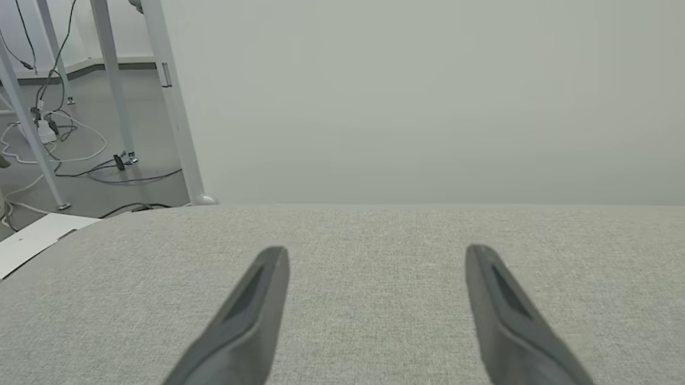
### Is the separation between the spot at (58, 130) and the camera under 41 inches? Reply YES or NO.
NO

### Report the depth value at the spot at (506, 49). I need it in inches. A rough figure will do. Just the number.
23

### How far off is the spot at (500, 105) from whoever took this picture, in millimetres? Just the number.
617

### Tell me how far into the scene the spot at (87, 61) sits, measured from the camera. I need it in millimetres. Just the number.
2758

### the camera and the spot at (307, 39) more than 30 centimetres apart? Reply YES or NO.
YES

